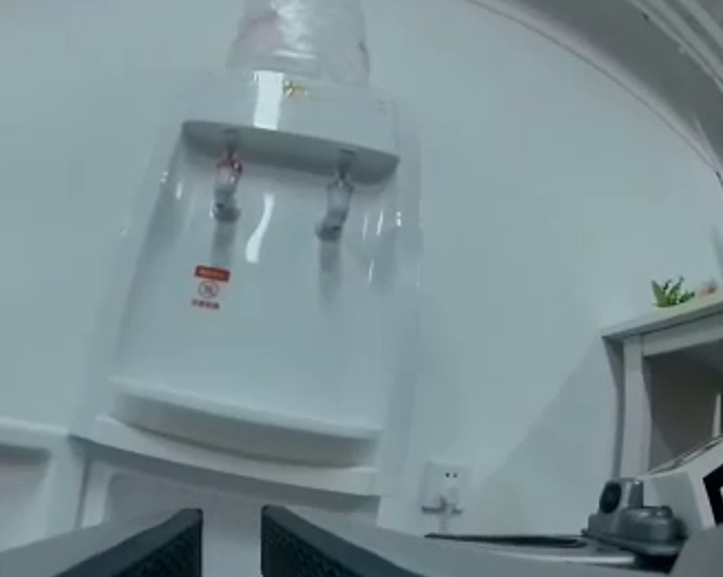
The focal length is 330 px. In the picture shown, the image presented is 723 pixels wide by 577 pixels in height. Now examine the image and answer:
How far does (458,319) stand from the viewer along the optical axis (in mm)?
698

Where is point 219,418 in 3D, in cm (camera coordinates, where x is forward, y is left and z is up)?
(20.9, 9.6, -9.3)

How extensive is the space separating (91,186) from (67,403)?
1.637 feet

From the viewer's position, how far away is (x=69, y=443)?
7.37 inches

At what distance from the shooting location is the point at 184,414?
20.6cm

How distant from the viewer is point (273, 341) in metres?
0.30

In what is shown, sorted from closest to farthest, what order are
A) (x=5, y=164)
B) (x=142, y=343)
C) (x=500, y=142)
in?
(x=142, y=343)
(x=5, y=164)
(x=500, y=142)

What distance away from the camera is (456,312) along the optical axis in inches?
27.63

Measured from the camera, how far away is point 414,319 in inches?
12.92

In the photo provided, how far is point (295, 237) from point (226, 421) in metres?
0.21

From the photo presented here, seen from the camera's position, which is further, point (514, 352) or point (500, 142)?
point (500, 142)

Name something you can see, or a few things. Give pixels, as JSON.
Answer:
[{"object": "water dispenser", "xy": [264, 290]}]

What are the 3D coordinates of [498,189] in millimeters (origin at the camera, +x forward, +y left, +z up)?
(877, -351, 250)

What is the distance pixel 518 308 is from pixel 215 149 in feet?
2.25

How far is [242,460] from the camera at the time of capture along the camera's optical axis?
22.8cm

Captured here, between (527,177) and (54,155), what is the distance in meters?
1.16

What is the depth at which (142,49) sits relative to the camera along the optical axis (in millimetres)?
676

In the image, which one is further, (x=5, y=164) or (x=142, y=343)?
(x=5, y=164)
